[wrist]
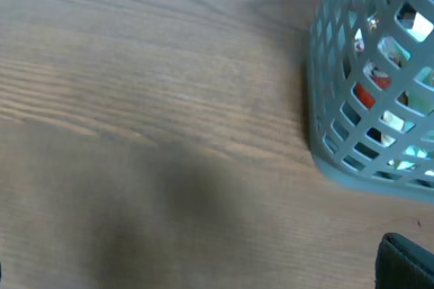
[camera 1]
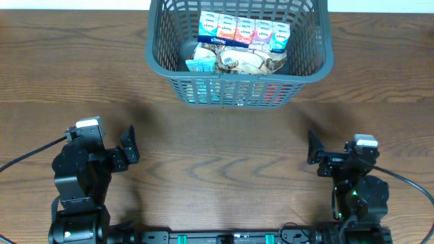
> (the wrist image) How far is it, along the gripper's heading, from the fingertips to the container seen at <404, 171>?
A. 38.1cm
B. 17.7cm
B
